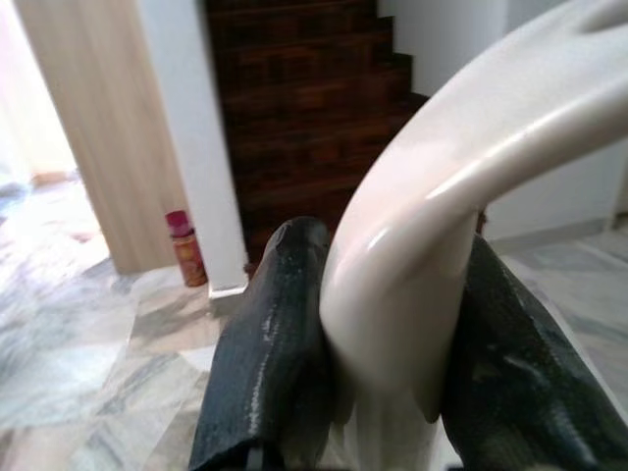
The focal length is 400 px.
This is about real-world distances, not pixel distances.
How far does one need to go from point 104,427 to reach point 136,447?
4.69 inches

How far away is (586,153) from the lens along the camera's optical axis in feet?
0.175

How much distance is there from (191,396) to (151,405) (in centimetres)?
10.3

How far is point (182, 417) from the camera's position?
97.9 cm

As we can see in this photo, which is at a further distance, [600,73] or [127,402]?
[127,402]

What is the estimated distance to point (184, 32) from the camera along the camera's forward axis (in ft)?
3.089

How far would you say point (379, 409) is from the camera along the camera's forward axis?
2.51 inches

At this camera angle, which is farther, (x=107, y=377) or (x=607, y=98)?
(x=107, y=377)

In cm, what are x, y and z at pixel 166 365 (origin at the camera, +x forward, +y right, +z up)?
(114.1, -41.8, -39.4)

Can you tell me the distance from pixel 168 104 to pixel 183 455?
837mm

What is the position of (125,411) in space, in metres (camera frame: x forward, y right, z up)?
(1.012, -0.476, -0.468)

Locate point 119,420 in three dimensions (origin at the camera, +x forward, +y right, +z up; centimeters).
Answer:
(99.1, -48.1, -48.0)

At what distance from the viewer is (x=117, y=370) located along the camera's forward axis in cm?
114.5

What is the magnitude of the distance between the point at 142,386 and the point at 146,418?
0.113 m

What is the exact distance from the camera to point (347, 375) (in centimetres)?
6.1

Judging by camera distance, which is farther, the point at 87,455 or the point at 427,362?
the point at 87,455

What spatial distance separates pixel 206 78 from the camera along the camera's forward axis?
992mm

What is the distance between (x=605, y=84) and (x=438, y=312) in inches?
1.39

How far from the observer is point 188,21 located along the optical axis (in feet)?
3.063

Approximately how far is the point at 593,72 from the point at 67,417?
1.275 m

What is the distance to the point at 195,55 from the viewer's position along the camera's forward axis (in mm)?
965
